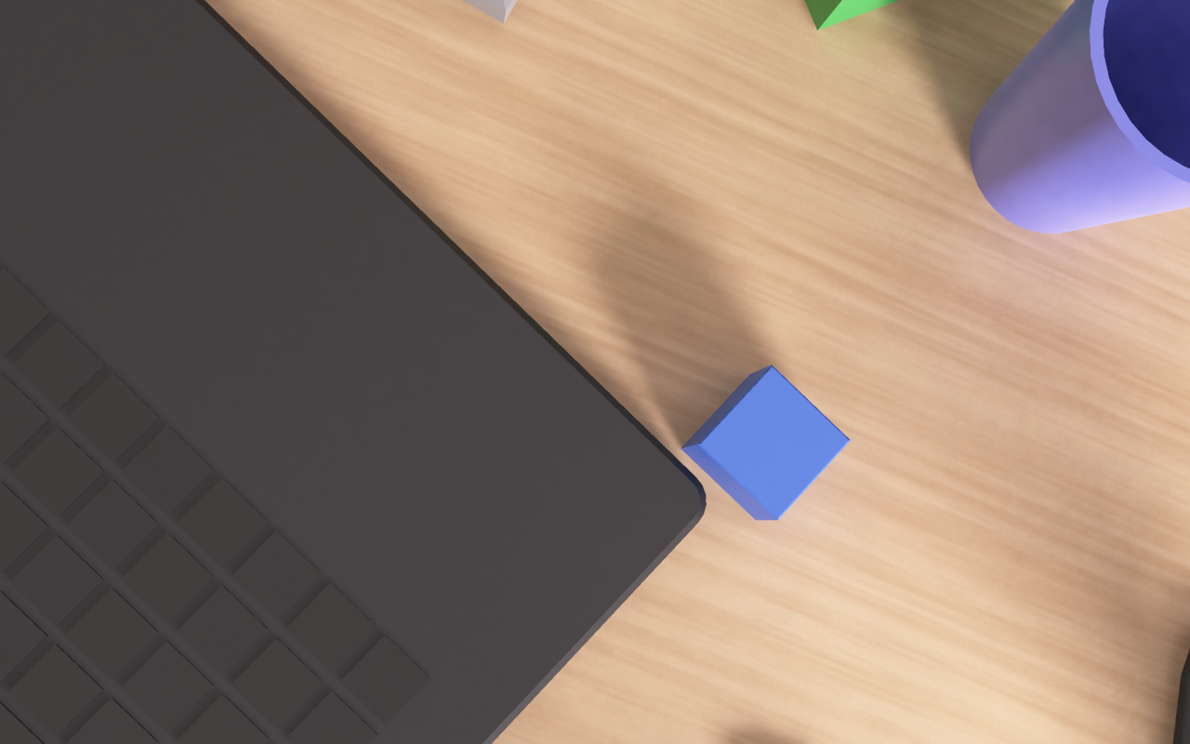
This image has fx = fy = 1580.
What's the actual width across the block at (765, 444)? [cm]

3.0 cm

